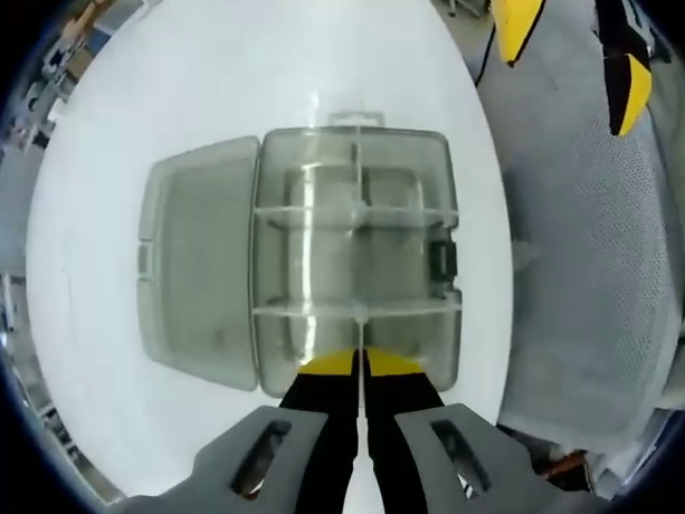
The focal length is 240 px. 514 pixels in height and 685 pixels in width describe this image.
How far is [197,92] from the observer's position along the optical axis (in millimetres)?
182

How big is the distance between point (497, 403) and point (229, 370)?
0.773 ft

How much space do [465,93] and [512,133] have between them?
0.215ft

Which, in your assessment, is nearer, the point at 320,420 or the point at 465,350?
the point at 320,420

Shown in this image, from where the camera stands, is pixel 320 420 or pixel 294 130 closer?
pixel 320 420

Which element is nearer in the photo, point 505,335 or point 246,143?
point 246,143

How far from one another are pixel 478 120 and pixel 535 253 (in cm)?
14.2

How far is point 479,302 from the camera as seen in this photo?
0.17 meters

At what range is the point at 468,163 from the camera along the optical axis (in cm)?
17.5

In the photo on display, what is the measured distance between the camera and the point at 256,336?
12.4cm

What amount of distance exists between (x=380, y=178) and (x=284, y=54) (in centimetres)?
18.9

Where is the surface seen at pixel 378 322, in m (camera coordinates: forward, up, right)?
(0.166, -0.047, 0.025)

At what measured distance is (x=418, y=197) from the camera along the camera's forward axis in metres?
0.17

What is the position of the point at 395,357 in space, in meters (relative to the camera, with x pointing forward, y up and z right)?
(0.099, -0.046, 0.023)

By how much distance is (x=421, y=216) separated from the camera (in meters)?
0.13

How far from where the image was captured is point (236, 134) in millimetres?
178

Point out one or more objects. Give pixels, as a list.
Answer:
- clear box (353, 256)

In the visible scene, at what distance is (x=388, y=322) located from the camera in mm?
166
